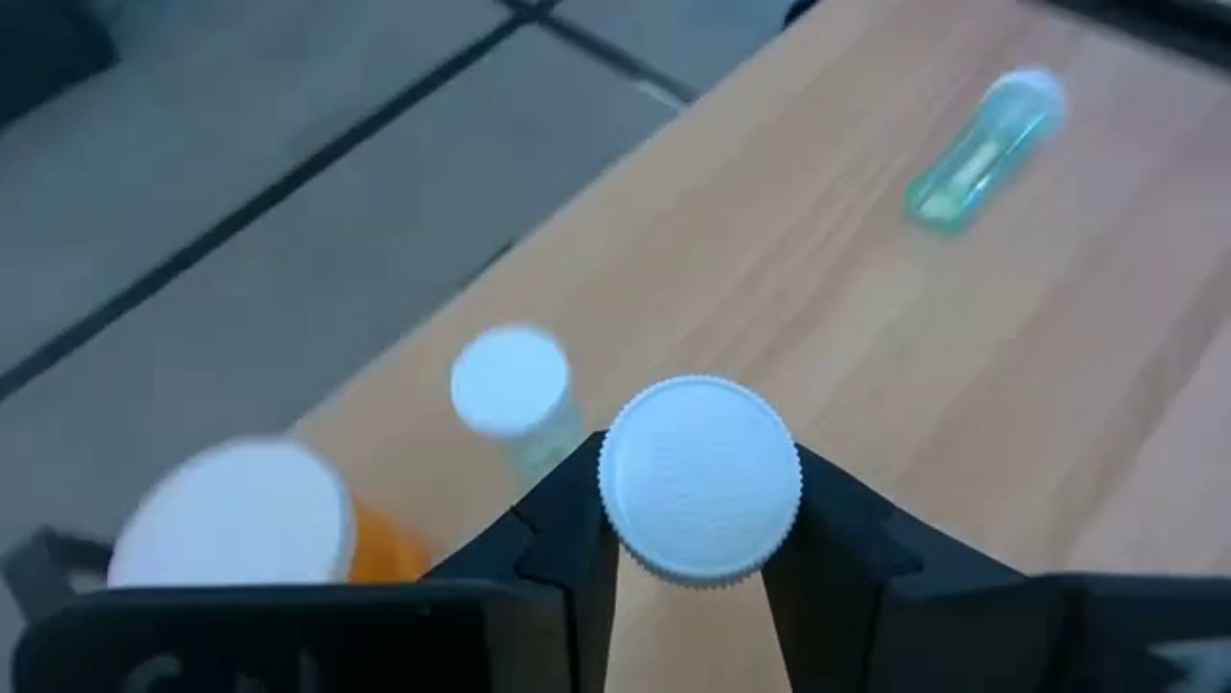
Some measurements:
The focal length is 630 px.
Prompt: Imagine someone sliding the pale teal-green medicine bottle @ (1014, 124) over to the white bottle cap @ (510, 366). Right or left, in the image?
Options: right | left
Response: left

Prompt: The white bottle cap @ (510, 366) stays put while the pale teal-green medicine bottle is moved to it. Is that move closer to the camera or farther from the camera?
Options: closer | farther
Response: closer

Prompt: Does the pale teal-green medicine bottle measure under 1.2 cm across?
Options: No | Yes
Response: No

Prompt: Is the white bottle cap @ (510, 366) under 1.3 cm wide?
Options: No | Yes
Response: No

